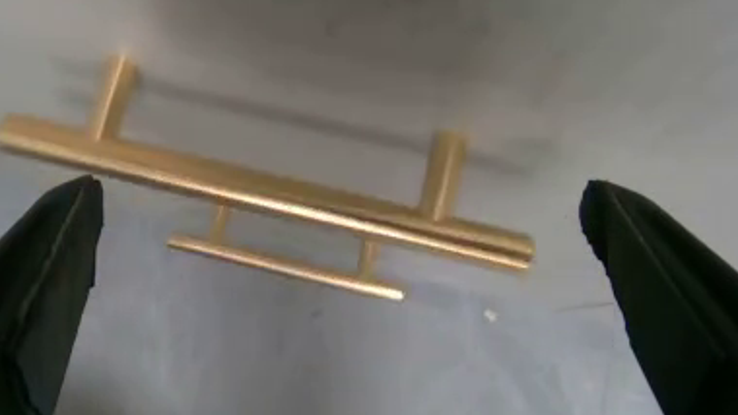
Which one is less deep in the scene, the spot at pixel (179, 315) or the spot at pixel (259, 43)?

The spot at pixel (259, 43)

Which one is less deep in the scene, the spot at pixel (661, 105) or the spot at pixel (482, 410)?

The spot at pixel (661, 105)

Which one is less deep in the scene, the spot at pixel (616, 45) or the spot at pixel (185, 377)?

The spot at pixel (616, 45)

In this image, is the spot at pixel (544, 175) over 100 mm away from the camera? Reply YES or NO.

YES

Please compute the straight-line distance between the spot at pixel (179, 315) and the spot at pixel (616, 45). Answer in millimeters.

485 mm

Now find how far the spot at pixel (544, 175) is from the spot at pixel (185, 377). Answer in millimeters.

420 mm

